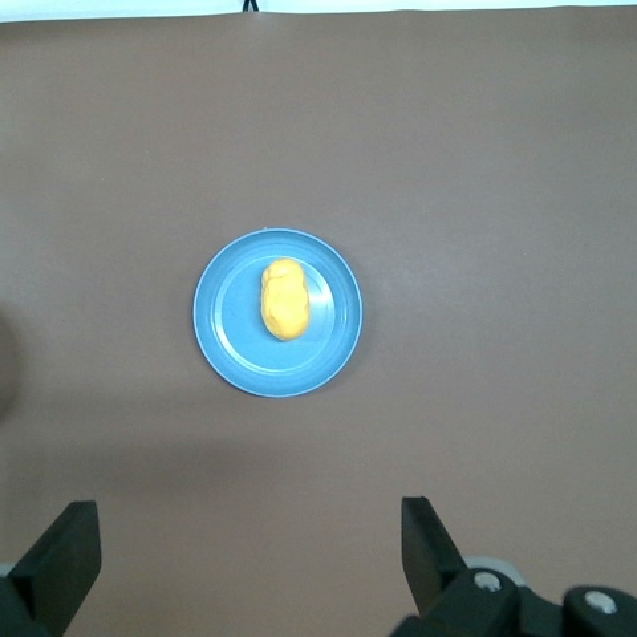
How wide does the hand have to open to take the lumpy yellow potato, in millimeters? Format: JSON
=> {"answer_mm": 51}
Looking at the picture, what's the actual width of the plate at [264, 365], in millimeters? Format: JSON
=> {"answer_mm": 196}
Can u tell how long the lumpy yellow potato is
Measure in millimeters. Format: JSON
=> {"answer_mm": 91}
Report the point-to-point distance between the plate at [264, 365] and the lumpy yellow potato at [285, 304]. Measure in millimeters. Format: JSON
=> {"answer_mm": 92}
